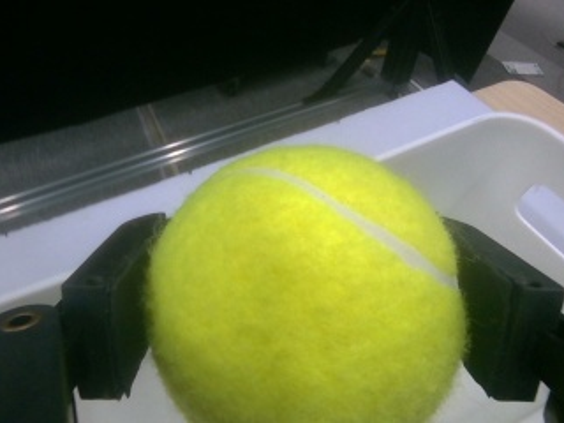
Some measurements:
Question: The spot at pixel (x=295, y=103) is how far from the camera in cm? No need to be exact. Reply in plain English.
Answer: The depth is 135 cm.

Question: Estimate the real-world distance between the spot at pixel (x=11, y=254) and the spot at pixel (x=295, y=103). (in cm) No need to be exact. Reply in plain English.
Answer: They're about 122 cm apart.

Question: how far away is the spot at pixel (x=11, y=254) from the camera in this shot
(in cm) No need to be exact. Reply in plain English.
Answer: Looks like 22 cm.

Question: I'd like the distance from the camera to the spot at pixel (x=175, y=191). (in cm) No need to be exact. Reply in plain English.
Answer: It's 25 cm away.

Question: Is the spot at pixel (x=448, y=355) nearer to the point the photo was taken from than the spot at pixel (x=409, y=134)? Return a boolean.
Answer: true

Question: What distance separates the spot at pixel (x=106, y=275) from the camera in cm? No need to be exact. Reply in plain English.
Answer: Maybe 7 cm.

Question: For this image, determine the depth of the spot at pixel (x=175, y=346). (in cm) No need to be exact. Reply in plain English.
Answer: 7 cm, roughly.

